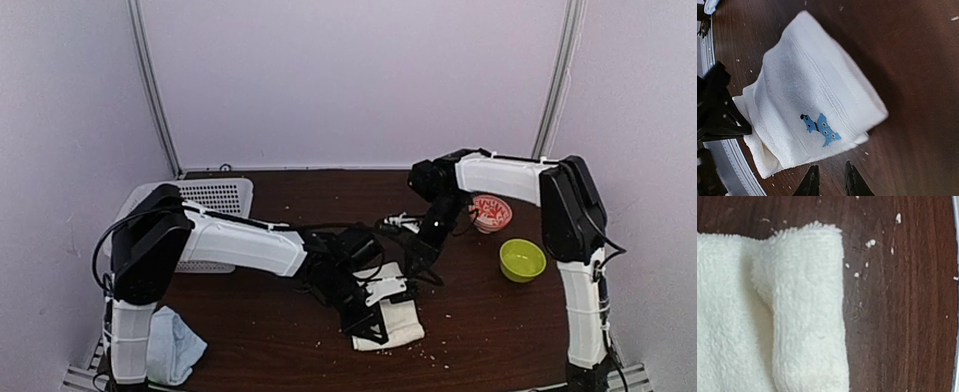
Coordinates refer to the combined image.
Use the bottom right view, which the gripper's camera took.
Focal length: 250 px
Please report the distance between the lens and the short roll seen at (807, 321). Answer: approximately 7.7cm
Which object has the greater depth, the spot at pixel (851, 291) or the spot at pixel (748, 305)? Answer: the spot at pixel (851, 291)
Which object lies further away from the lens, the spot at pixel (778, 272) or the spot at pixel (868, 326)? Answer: the spot at pixel (868, 326)
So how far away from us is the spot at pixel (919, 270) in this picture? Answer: approximately 15.9cm
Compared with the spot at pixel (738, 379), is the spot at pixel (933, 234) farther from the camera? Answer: yes
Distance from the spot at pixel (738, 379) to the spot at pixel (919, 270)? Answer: approximately 12.9cm
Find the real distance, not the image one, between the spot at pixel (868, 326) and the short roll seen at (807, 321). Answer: approximately 6.6cm
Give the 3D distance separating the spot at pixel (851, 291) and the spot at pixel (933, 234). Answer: approximately 8.8cm
